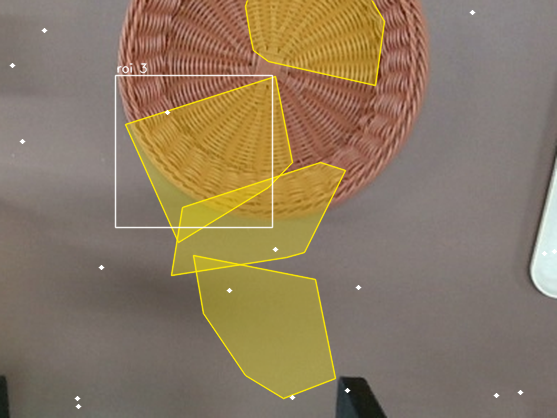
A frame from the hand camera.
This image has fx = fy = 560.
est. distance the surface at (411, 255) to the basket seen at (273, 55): 26.4 cm
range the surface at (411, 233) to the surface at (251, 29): 27.6 cm
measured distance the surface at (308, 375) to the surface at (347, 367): 4.7 cm
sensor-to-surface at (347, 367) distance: 66.5 cm
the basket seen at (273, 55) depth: 57.3 cm
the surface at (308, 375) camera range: 66.8 cm
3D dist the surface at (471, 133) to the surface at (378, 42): 13.7 cm
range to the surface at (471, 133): 60.2 cm
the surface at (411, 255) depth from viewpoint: 63.3 cm
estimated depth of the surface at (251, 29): 56.7 cm
